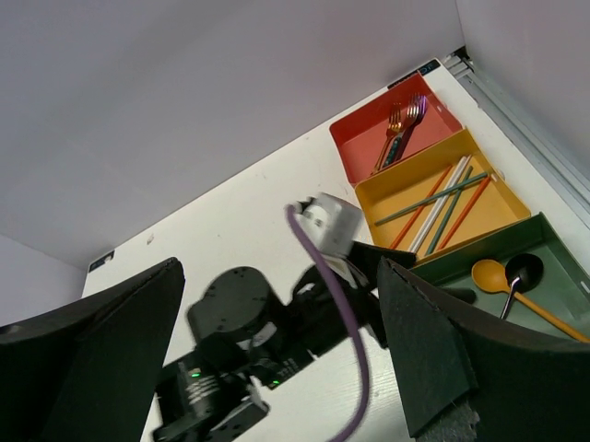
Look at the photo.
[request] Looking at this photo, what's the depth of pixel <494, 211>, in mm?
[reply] 523 millimetres
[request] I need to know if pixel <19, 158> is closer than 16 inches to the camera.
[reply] No
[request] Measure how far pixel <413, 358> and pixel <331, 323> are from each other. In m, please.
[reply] 0.21 metres
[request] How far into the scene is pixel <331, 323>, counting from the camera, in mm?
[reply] 311 millimetres
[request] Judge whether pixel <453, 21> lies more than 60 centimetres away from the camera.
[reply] Yes
